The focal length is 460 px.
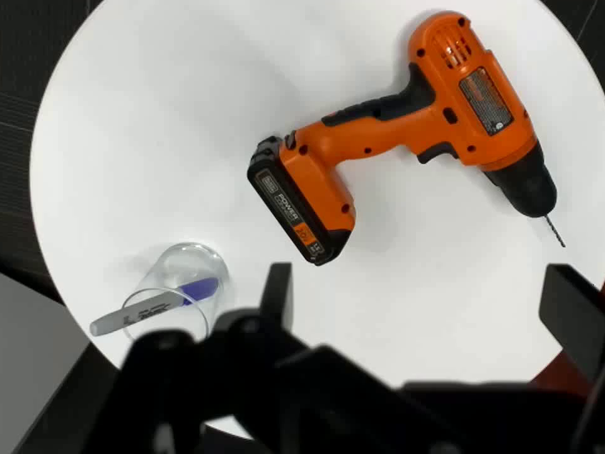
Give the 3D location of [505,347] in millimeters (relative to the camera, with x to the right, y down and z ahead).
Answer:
(237, 141, 528)

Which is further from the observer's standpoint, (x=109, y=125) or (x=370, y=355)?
(x=370, y=355)

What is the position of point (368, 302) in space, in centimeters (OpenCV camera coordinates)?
(7.4, 8.5, 51.3)

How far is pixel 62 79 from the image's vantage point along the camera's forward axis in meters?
0.43

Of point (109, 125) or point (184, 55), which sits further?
point (109, 125)

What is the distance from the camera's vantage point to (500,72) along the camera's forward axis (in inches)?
13.55

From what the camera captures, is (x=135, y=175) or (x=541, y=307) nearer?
(x=541, y=307)

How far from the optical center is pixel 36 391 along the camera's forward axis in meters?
1.19

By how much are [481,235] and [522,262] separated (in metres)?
0.06

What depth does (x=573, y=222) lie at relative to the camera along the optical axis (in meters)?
0.45

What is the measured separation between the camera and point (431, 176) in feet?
1.44

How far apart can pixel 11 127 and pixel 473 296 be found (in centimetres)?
124.4

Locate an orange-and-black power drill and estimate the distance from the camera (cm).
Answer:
(388, 132), 36.7 cm

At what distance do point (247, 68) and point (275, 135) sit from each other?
0.206 ft

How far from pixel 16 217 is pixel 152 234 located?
3.565 ft

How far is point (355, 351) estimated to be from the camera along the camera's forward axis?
0.55 m

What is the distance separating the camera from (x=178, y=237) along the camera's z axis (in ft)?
1.62

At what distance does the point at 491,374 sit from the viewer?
0.55m
